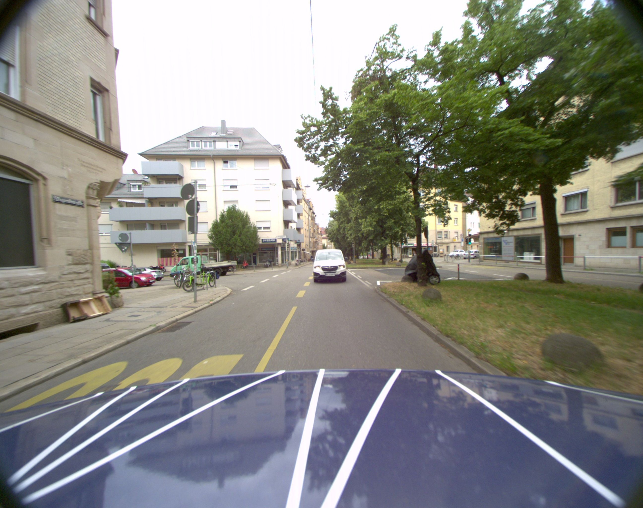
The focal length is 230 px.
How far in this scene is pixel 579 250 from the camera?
16.7 m

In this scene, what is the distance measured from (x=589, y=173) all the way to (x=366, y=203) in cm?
1673

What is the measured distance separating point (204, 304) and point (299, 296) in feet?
11.0

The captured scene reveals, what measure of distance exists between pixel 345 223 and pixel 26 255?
26660 mm

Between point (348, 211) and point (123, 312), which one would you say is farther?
point (348, 211)

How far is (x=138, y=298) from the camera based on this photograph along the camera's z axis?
10.2 metres

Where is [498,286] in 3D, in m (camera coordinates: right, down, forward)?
(7.09, 1.21, 9.11)

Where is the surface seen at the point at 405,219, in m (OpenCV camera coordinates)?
(8.13, -3.60, 22.10)

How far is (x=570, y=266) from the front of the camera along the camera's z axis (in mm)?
17593

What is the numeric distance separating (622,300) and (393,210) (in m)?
20.8

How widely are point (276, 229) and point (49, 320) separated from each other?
26681 millimetres

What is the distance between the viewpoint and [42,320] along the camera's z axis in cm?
505

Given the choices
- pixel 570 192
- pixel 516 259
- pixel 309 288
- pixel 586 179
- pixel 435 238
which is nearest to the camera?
pixel 309 288

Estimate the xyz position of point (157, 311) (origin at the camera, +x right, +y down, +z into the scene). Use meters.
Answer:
(-5.15, 1.73, 7.03)

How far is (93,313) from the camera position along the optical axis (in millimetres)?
5977

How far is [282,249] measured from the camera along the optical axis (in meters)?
36.3

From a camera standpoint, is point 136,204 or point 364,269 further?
point 136,204

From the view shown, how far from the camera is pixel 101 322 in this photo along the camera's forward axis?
5.97m

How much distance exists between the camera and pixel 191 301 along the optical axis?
338 inches

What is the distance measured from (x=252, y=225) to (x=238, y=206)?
12.6 feet

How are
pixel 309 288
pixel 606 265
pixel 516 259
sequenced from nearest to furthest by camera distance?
pixel 309 288 → pixel 606 265 → pixel 516 259

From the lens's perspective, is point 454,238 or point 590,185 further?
point 454,238

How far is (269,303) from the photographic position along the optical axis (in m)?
8.00
